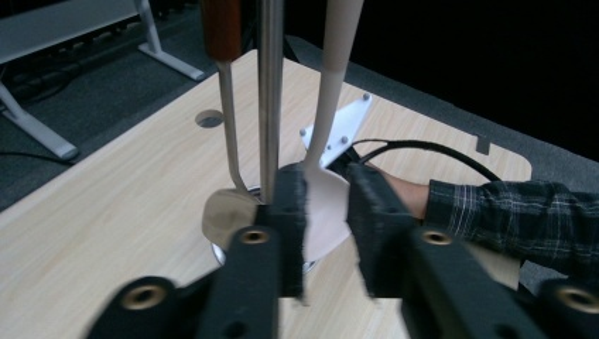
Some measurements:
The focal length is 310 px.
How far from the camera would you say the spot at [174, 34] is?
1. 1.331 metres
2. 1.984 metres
2
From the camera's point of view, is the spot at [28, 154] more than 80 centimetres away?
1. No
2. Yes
2
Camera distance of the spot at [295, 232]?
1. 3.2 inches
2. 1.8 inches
1
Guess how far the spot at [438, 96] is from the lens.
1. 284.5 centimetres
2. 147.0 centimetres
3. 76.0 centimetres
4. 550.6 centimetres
2
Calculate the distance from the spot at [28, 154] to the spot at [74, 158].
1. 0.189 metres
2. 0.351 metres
1
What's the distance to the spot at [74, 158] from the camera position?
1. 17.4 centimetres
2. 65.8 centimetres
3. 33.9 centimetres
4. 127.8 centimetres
4
